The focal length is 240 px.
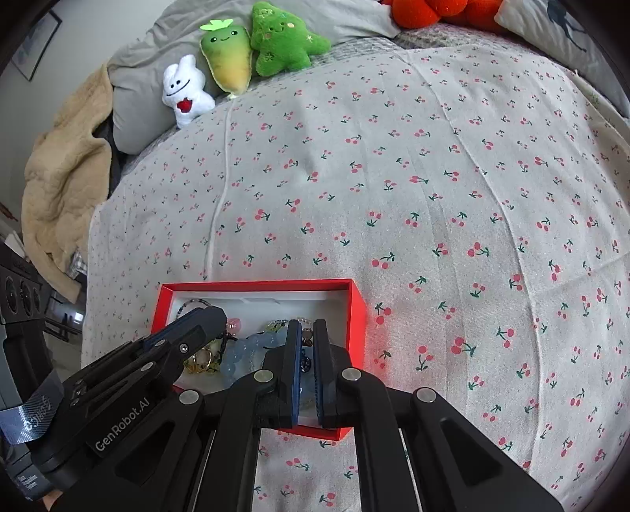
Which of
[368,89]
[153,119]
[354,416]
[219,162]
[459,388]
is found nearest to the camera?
[354,416]

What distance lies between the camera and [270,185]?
261 mm

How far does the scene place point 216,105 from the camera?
44.9cm

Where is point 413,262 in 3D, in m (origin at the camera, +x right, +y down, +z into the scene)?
(0.082, -0.003, 0.175)

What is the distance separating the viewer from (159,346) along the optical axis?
0.323 feet

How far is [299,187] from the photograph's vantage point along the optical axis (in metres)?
0.239

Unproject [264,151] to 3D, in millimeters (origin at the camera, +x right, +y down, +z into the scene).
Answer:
(-58, -151, 290)

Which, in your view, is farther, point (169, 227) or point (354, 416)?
point (169, 227)

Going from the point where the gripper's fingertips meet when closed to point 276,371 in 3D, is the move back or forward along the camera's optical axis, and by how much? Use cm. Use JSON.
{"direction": "back", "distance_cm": 4.8}

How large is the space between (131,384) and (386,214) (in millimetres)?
205

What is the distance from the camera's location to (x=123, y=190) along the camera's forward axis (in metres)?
0.419

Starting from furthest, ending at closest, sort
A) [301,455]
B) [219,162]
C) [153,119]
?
[153,119]
[219,162]
[301,455]

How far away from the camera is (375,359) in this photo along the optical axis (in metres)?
0.160

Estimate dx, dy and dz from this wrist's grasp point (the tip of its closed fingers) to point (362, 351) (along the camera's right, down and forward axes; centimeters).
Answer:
(3.7, 2.4, 3.0)

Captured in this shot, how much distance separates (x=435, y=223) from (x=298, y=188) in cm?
13.7

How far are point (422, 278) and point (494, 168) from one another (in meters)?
0.144

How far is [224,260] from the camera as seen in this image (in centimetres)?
24.9

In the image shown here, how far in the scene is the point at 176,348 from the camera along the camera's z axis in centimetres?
10.6

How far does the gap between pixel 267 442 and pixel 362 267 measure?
0.168 m

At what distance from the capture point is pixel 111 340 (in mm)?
294

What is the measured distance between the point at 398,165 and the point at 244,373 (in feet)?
0.759

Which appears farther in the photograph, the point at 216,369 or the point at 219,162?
the point at 219,162

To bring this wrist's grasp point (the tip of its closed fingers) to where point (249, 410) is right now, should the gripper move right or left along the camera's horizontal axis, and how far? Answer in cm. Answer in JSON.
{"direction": "left", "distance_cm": 1.8}

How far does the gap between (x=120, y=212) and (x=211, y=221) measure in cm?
35.3

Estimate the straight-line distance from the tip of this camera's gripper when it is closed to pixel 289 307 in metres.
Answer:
0.038

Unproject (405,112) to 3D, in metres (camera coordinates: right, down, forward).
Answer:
(0.116, -0.184, 0.230)

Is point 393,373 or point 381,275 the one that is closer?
point 393,373
